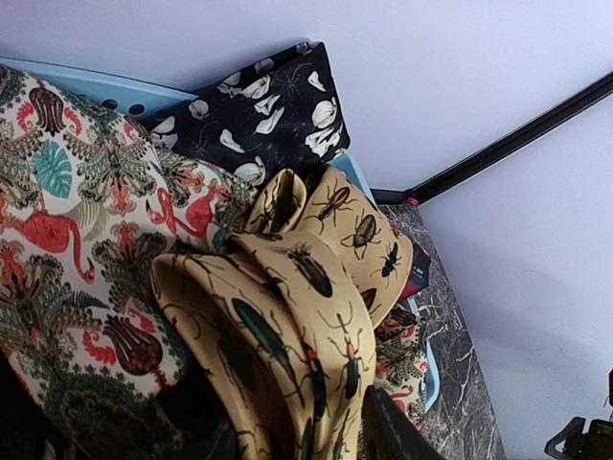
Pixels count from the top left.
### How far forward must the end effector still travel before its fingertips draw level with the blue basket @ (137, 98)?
The blue basket @ (137, 98) is 87 mm ahead.

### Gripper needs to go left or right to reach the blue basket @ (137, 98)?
It's left for the blue basket @ (137, 98).

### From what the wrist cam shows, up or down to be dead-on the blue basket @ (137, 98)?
Needs to go up.

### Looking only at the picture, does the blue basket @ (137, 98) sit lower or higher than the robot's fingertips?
In the picture, the blue basket @ (137, 98) appears higher than the robot's fingertips.

